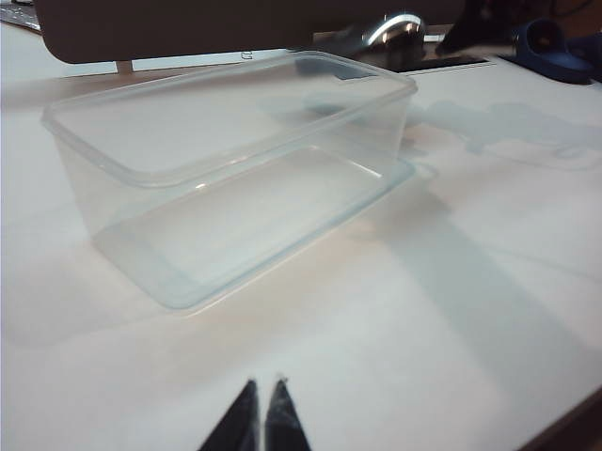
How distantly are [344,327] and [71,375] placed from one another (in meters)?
0.16

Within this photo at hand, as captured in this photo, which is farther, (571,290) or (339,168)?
(339,168)

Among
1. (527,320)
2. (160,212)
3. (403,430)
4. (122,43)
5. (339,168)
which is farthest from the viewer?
(122,43)

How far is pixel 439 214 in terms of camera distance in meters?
0.40

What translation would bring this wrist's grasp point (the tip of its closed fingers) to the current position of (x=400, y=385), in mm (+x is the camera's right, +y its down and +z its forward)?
(62, 55, 155)

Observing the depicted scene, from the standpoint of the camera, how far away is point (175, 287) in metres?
0.30

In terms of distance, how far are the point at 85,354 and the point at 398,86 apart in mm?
325

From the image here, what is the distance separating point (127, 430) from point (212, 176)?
0.469ft

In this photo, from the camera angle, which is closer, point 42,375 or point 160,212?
point 42,375

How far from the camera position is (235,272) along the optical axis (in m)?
0.32

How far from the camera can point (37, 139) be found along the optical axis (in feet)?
1.53

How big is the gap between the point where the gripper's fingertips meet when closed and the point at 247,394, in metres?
0.16

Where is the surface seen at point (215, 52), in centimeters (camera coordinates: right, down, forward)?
(-15.4, -28.9, 70.9)

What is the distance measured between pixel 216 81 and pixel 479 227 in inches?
10.61

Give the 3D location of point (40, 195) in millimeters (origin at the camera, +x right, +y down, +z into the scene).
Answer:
(-237, -27, 380)

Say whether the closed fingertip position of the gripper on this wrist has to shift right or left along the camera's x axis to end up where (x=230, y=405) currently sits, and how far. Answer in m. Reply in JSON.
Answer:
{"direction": "left", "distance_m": 0.033}

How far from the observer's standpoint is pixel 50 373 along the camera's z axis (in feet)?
0.79

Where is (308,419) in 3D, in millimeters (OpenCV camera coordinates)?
(-1, 103, 229)

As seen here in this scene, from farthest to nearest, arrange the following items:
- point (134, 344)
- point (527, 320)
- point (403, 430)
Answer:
point (527, 320), point (134, 344), point (403, 430)

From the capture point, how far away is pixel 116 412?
22.5 cm

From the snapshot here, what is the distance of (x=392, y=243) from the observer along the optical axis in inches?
14.26

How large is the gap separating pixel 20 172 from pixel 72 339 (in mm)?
234

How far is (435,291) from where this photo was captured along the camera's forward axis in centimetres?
31.7

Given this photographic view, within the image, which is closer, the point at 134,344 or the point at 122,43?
the point at 134,344

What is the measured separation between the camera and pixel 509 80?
79.2 centimetres

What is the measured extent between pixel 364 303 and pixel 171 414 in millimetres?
143

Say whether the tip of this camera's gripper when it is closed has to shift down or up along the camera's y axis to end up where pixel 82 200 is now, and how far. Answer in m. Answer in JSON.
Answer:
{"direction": "up", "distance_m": 0.057}
